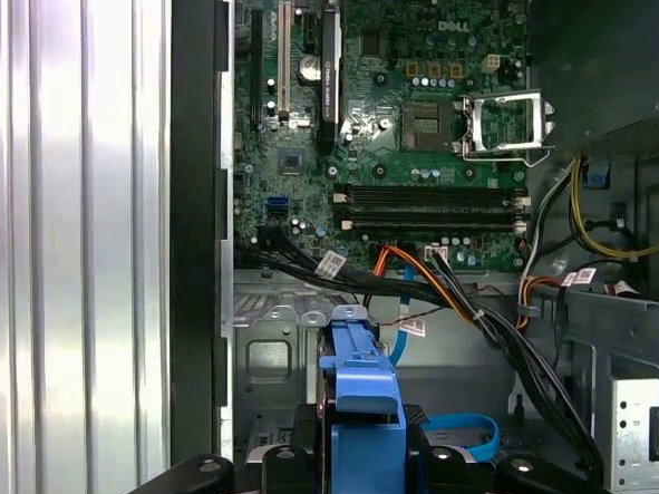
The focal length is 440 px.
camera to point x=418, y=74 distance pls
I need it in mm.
The camera is 366 millimeters from point x=418, y=74.

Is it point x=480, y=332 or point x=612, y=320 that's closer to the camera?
Point x=612, y=320 is the nearer one.

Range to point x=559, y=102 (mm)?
340 millimeters or so.

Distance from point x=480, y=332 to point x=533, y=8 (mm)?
Roughly 280 millimeters.

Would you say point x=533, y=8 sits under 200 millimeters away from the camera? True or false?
false

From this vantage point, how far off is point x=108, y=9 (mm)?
The depth is 363 millimeters.

